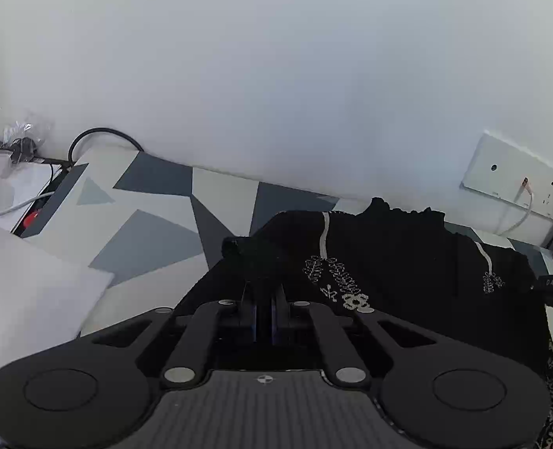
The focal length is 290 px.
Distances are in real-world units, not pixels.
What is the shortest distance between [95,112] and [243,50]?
0.804ft

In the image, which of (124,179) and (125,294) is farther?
(124,179)

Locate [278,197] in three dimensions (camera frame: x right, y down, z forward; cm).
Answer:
(0.2, -3.5, 38.0)

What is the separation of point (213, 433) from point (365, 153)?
38.0 cm

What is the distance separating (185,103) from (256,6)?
6.22 inches

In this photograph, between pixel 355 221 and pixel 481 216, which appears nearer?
pixel 355 221

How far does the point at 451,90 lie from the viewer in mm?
302

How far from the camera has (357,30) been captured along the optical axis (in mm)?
278

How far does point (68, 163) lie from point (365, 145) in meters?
0.45

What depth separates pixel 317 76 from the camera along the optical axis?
0.32 m

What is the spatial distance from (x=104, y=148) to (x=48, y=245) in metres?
0.19

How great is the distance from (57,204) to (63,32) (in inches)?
10.48

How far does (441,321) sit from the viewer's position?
0.823ft

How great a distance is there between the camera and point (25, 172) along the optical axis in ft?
1.12

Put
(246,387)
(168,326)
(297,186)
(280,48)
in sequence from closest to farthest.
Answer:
(246,387) → (168,326) → (280,48) → (297,186)

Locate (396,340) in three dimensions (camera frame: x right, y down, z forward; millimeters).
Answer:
(37, 35, 79)

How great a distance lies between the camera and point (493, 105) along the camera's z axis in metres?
0.30

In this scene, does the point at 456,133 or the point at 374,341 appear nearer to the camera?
the point at 374,341

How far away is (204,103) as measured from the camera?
35.2 cm

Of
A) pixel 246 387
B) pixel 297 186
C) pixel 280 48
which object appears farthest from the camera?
pixel 297 186

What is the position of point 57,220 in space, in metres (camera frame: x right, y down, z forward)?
(-0.264, -0.004, 0.283)

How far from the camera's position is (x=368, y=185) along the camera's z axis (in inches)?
15.78

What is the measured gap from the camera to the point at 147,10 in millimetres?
272
